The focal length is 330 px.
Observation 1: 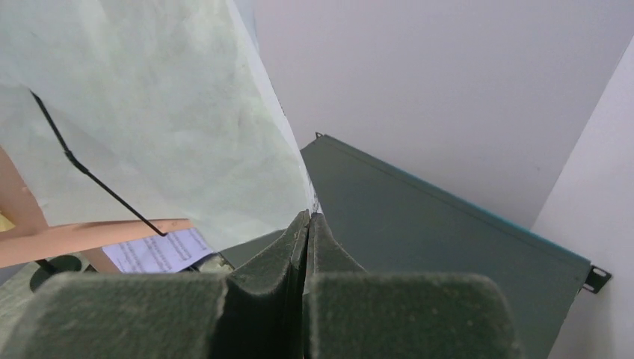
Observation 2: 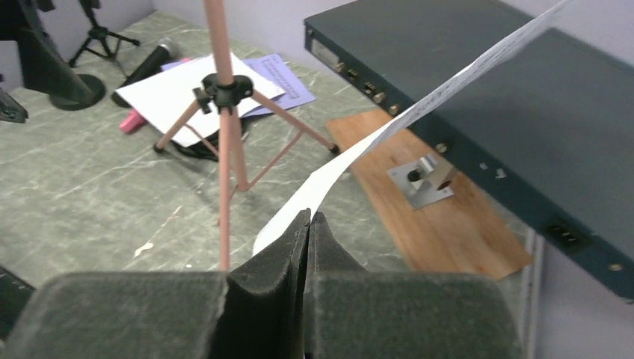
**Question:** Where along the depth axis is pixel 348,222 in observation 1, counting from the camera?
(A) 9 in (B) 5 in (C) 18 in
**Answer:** C

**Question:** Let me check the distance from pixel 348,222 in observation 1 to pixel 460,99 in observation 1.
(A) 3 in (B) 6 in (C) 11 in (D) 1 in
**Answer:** C

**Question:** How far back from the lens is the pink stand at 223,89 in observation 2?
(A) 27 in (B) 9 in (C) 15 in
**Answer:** C

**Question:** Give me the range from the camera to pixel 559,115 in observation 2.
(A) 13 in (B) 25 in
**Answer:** A

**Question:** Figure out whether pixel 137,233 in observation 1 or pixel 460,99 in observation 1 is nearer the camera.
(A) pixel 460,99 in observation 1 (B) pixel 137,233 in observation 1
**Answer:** B

